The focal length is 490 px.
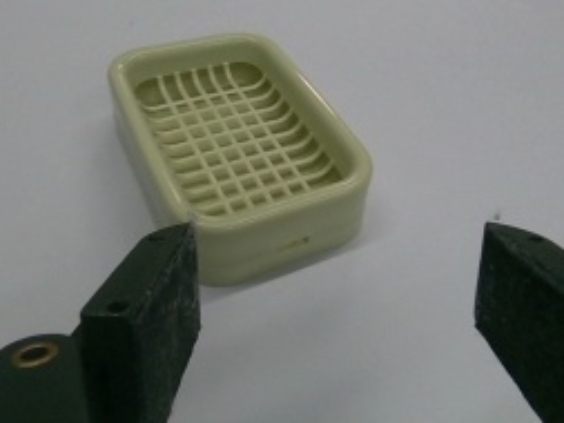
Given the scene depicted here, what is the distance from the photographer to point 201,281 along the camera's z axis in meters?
0.187

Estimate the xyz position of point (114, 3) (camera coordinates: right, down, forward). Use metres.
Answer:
(-0.111, -0.139, 0.328)

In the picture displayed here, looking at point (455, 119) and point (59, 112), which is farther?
point (455, 119)

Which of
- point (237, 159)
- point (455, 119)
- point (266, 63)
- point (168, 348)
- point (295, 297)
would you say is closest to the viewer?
point (168, 348)

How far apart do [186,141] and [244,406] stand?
11.8 cm

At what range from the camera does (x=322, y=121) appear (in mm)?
213

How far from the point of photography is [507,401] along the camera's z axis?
16.7cm

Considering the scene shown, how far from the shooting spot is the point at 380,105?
0.278 meters

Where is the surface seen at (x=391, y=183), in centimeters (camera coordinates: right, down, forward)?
(5.3, -1.3, 23.6)

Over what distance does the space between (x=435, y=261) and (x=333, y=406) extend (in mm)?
80

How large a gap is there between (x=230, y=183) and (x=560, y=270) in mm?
142

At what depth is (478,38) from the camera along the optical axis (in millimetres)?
341

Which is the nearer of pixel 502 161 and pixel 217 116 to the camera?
pixel 217 116

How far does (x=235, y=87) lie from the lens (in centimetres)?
24.9

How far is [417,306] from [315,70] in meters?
0.166

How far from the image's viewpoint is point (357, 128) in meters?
0.263

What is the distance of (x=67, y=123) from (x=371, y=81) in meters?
0.171

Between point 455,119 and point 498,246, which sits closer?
point 498,246

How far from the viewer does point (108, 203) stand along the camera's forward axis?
21.3cm

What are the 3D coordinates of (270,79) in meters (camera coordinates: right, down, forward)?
(-0.005, -0.066, 0.245)

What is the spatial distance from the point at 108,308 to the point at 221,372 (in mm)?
104

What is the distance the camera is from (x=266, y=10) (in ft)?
1.119

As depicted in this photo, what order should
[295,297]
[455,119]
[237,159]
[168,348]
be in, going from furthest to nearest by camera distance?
[455,119] > [237,159] > [295,297] > [168,348]
